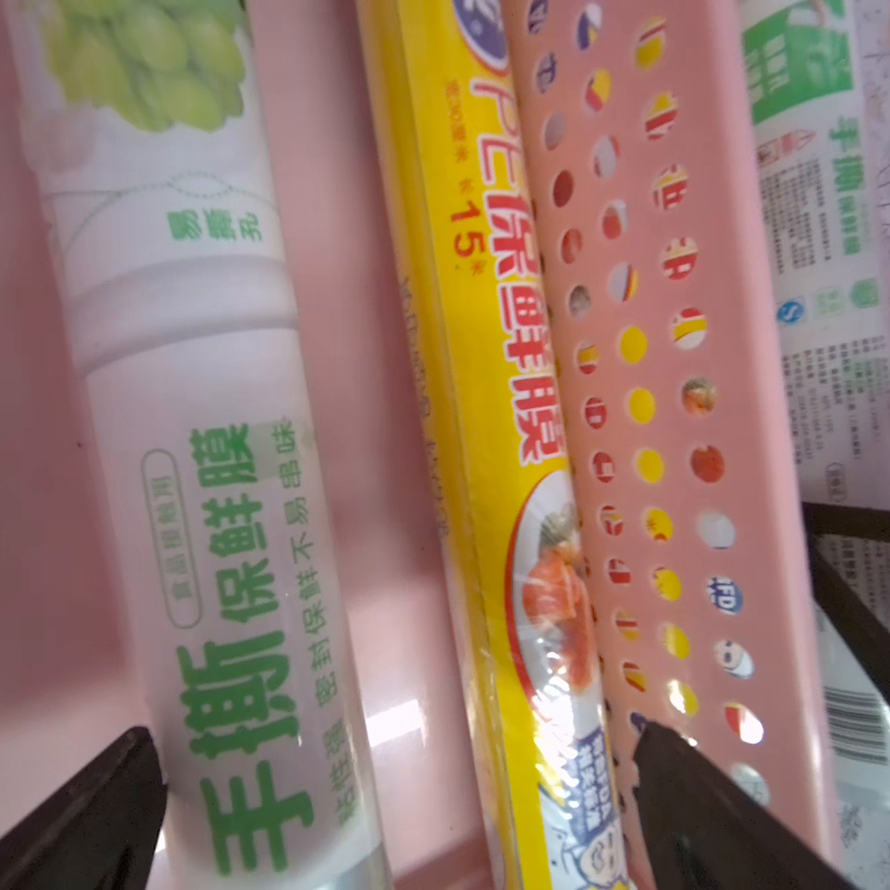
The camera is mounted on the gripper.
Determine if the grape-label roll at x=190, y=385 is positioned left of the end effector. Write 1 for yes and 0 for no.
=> 1
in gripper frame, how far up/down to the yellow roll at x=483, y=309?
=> 6.2 centimetres up
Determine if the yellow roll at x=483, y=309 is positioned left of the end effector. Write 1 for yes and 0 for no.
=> 0
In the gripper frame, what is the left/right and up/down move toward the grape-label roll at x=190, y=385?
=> 3.7 centimetres to the left, 6.0 centimetres up
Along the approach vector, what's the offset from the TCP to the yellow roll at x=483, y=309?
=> 6.8 centimetres
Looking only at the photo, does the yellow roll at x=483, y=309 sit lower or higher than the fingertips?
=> higher
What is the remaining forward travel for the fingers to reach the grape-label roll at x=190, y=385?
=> 1.9 centimetres
